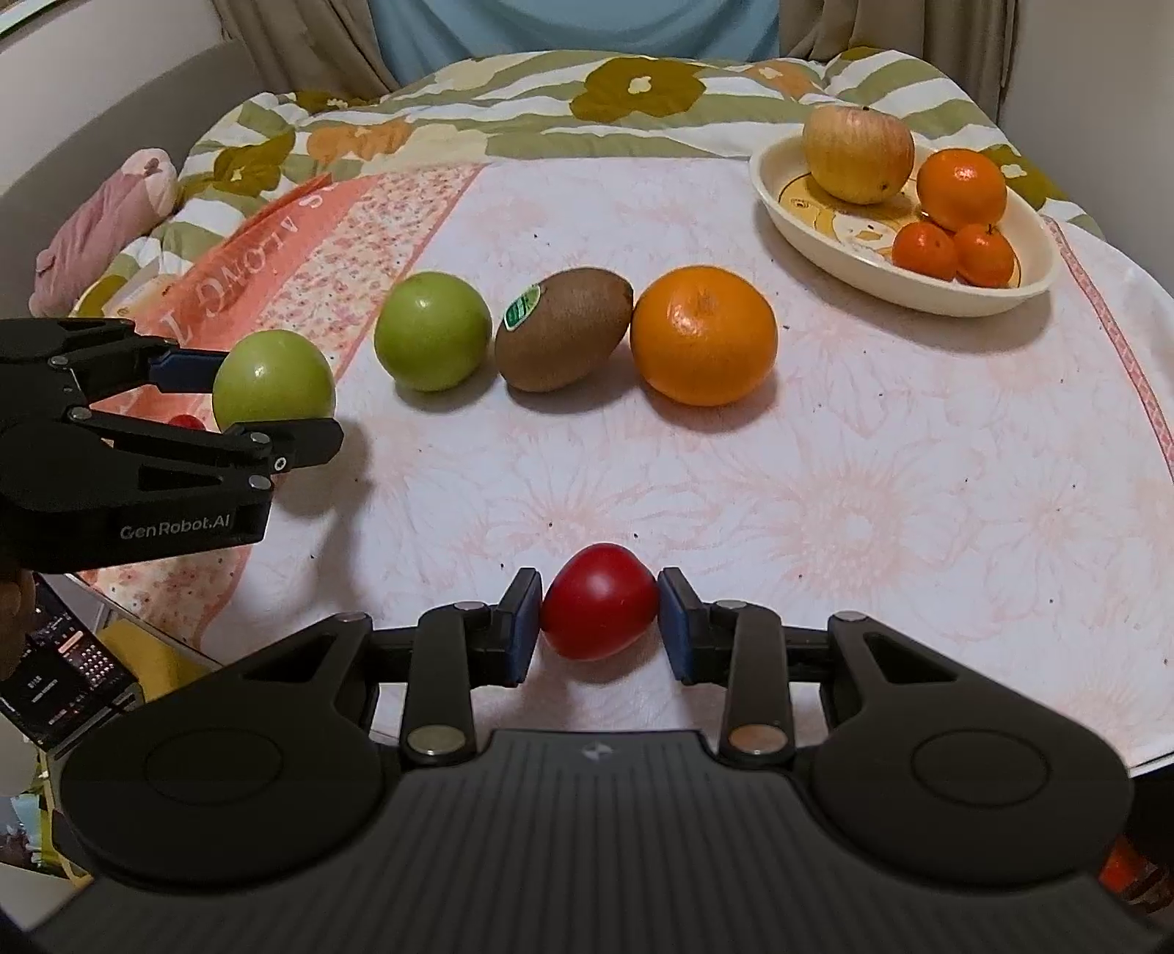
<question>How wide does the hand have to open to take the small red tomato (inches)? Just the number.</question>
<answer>1.3</answer>
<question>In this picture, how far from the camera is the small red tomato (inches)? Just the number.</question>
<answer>5.4</answer>
